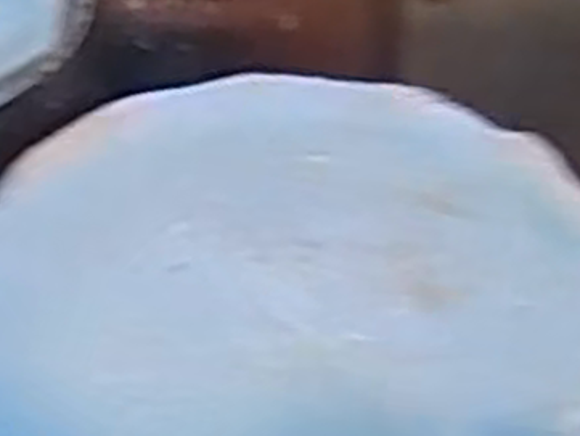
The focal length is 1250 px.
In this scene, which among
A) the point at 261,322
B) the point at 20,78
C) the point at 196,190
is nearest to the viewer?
the point at 261,322

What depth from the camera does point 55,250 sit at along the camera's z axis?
0.70 meters

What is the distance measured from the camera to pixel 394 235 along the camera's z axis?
709 mm

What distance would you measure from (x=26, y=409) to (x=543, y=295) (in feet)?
0.91

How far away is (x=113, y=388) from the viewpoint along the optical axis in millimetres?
628

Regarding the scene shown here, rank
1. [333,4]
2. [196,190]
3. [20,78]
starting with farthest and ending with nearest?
[333,4]
[20,78]
[196,190]

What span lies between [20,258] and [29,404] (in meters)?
0.10

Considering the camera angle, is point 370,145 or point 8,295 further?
point 370,145

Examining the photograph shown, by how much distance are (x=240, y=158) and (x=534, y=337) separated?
0.691ft

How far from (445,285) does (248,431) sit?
144mm

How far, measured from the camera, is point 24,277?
682mm

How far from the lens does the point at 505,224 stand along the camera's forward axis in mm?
711

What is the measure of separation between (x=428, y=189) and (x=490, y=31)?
2.349 feet

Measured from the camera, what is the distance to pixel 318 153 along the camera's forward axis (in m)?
0.76

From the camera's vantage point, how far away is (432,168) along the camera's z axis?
748 mm

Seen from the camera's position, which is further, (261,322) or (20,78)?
(20,78)

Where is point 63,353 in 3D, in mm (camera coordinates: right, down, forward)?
(-118, 70, 645)

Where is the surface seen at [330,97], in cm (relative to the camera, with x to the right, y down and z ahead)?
(2.5, -7.7, 80.5)

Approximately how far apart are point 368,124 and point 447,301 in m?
0.15

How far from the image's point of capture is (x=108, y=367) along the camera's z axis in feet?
2.09

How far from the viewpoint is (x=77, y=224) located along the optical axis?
0.71 meters

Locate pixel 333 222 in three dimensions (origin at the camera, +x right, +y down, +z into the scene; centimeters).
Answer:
(2.5, 0.3, 71.8)
